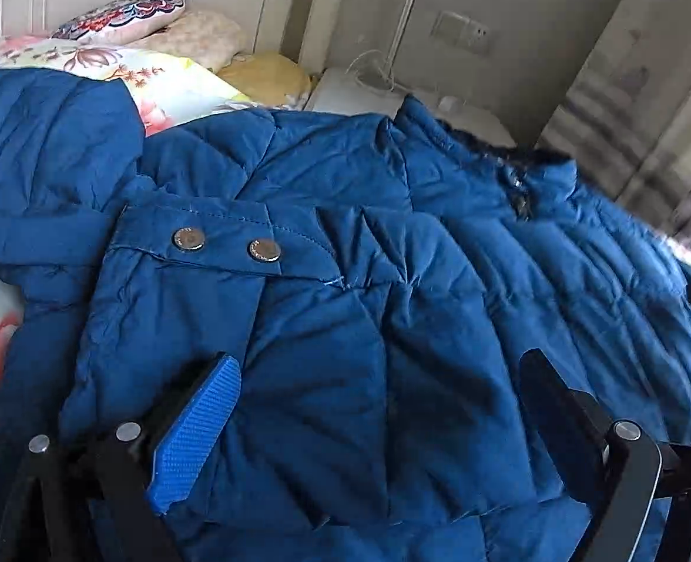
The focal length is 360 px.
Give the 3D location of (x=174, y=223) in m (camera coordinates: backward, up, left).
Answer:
(-0.142, 0.023, 0.074)

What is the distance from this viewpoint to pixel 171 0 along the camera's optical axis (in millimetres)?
592

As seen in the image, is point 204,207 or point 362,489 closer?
point 362,489

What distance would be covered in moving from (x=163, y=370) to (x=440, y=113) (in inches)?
33.99

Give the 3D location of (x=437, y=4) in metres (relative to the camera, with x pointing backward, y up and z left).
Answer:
(-0.726, 0.721, -0.225)

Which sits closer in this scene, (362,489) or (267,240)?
(362,489)

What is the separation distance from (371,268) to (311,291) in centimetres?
3.1

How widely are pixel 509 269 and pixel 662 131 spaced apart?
2.259 ft

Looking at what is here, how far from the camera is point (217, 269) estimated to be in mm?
137

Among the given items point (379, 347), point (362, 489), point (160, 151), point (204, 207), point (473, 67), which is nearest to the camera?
point (362, 489)

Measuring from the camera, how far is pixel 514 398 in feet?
0.42

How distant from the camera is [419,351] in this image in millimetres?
137

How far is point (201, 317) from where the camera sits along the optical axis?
0.12 metres

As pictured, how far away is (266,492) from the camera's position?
0.326ft

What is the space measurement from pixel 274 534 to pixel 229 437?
3.6 cm

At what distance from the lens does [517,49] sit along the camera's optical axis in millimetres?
789

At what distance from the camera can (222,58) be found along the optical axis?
2.244 feet

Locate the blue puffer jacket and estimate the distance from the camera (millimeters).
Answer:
(378, 282), 156 millimeters
